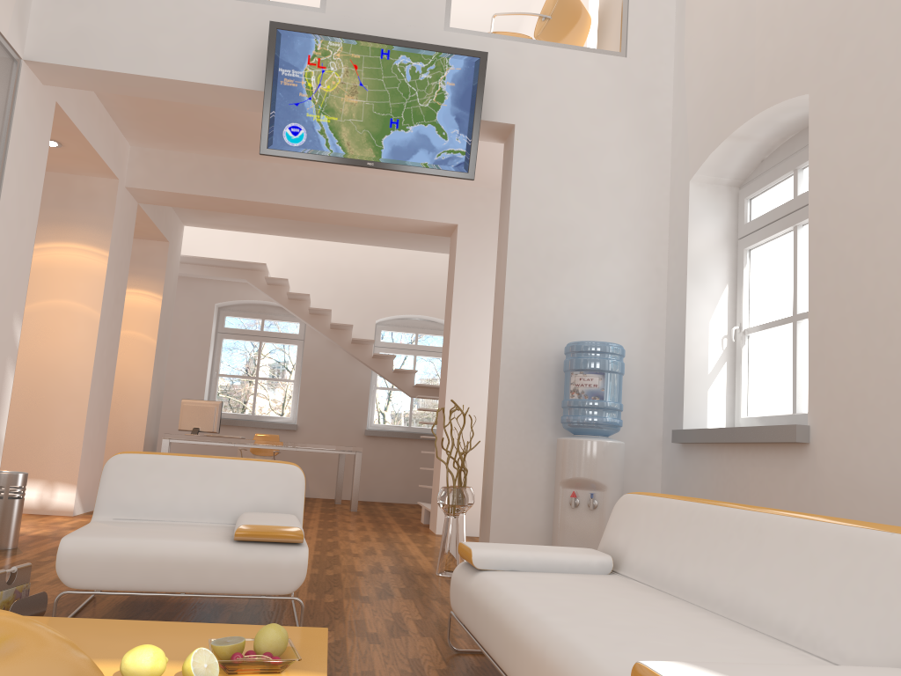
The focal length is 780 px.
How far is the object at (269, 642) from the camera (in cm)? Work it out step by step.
Edge pixels: (254, 639), (288, 639)
Physical span ≈ 9.6 cm
Apparent span = 288 − 254 = 34 px
Distance from the camera = focal length × physical span / apparent span = 780 × 9.6 / 34 = 220.2 cm
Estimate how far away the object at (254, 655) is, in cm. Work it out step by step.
Edge pixels: (230, 658), (280, 658)
Physical span ≈ 13.3 cm
Apparent span = 280 − 230 = 50 px
Distance from the camera = focal length × physical span / apparent span = 780 × 13.3 / 50 = 207.5 cm
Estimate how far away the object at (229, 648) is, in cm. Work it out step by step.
Edge pixels: (210, 648), (245, 642)
Physical span ≈ 9.8 cm
Apparent span = √((245 − 210)² + (648 − 642)²) = 36 px
Distance from the camera = focal length × physical span / apparent span = 780 × 9.8 / 36 = 212.3 cm
